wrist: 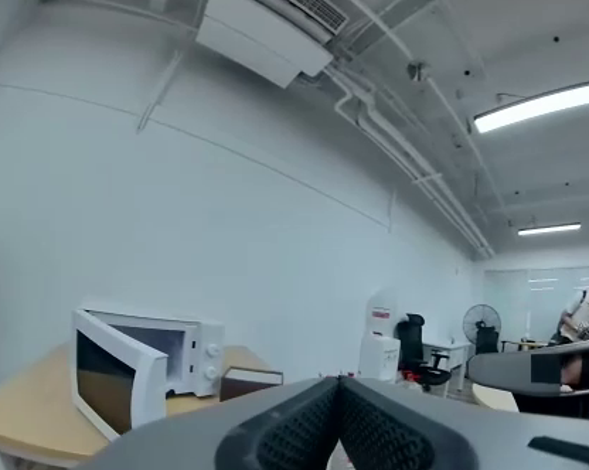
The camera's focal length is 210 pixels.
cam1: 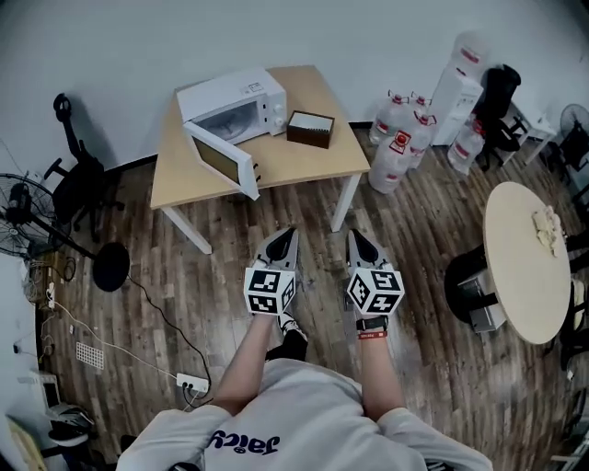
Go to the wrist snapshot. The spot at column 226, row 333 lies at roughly 150 centimetres from the camera.
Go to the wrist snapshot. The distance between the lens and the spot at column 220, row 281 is 158 centimetres.
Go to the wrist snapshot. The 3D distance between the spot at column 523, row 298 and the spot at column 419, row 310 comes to 301 centimetres.
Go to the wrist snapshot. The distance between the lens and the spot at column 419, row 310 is 269 centimetres.
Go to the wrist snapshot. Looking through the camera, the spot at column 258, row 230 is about 181 centimetres away.
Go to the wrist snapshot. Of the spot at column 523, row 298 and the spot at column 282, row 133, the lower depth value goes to the spot at column 282, row 133.
